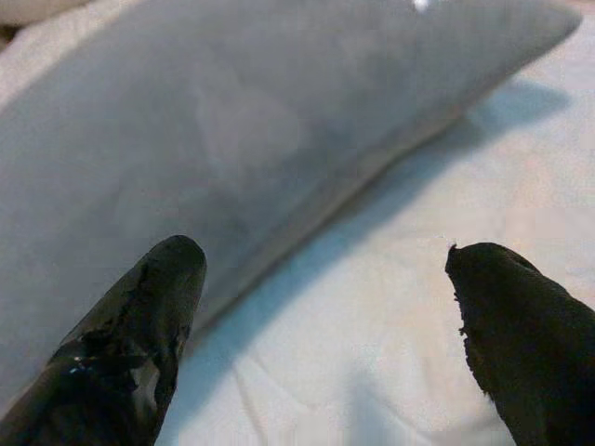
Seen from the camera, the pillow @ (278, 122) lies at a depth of 18.3 centimeters.
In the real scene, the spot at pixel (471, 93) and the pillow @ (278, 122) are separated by 12.0 centimeters, point to point.
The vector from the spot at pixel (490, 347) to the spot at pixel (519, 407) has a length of 1.3 centimeters.
